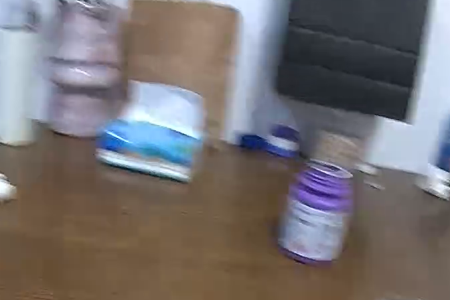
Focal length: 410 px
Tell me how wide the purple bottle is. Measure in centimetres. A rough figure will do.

6

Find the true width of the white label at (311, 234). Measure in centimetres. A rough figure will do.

6

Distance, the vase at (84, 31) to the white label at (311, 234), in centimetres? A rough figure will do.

48

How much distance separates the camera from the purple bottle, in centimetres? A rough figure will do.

40

